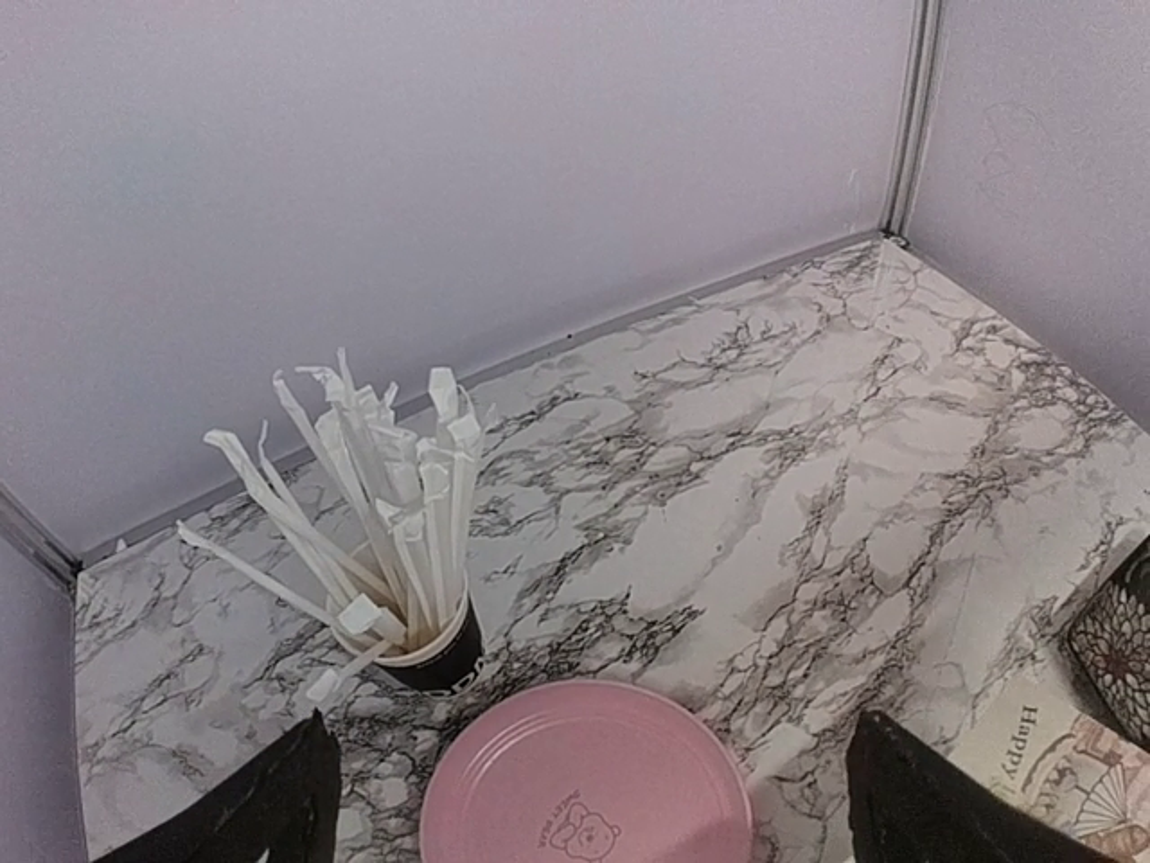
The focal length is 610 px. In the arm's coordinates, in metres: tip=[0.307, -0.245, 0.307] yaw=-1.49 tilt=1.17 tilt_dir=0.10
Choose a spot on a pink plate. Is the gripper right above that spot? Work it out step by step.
Pink plate: at (593, 772)
Spot straight below the gripper: (624, 858)
Error right in the picture ≈ -0.018 m
Error up in the picture ≈ 0.058 m
Picture right, in the arm's axes = (cos(yaw), sin(yaw)) = (cos(-1.49), sin(-1.49)) = (0.081, -0.997)
Picture up, in the arm's axes = (-sin(yaw), cos(yaw)) = (0.997, 0.081)
Move = error right × picture right + error up × picture up = -0.018 × (0.081, -0.997) + 0.058 × (0.997, 0.081) = (0.056, 0.023) m
New position = tip + move = (0.307, -0.245) + (0.056, 0.023) = (0.363, -0.222) m
Length of the move = √(0.056² + 0.023²) = 0.061 m
Lined up (within 0.02 m)? 0.061 ≥ 0.02, so no
